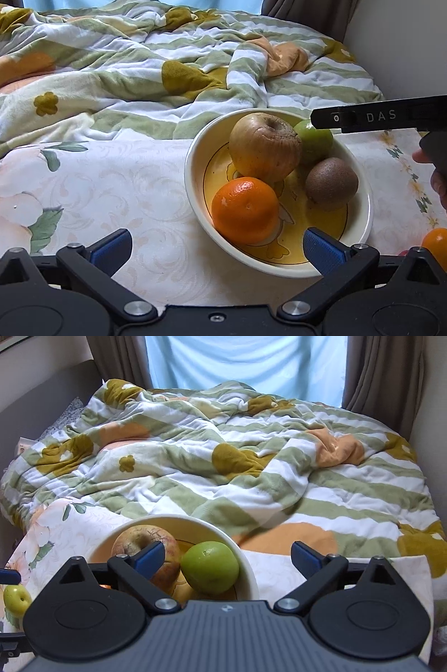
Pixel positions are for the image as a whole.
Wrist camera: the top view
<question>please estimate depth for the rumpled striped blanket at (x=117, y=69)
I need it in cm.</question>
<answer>Roughly 61.5 cm.</answer>
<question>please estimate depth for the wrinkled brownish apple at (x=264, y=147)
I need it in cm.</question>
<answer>Roughly 23.1 cm.</answer>
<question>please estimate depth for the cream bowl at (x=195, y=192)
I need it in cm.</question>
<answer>Roughly 22.9 cm.</answer>
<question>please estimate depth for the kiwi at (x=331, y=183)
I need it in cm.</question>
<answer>Roughly 24.4 cm.</answer>
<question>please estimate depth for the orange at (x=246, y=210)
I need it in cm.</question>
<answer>Roughly 20.5 cm.</answer>
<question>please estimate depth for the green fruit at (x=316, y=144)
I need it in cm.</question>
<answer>Roughly 26.9 cm.</answer>
